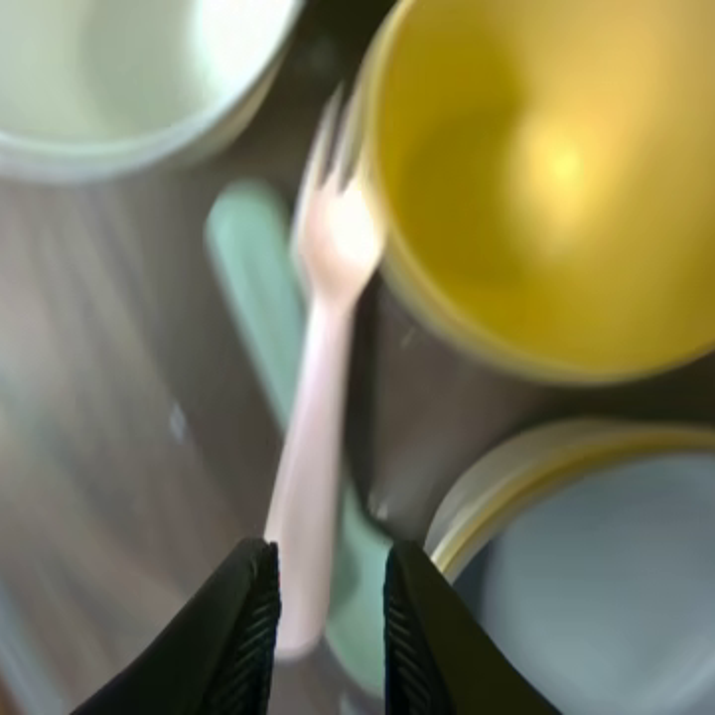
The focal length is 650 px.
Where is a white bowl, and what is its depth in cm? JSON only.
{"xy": [116, 82], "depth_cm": 17.8}
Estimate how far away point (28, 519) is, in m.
0.207
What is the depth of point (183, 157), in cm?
18.4
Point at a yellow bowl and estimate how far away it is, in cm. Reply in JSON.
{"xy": [539, 167], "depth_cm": 17.5}
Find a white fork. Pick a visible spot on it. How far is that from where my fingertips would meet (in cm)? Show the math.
Where the fingertips would meet: at (322, 591), depth ≈ 9.5 cm
White fork: at (336, 231), depth ≈ 18.6 cm
Ahead = object depth − fingertip depth = 18.6 − 9.5 = 9.1 cm
Right of the fingertips ≈ 0.4 cm
Down from the fingertips ≈ -7.0 cm
Straight-line distance = √(ahead² + right² + down²) = √(9.1² + 0.4² + (-7.0)²) = 11.5 cm
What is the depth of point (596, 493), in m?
0.190
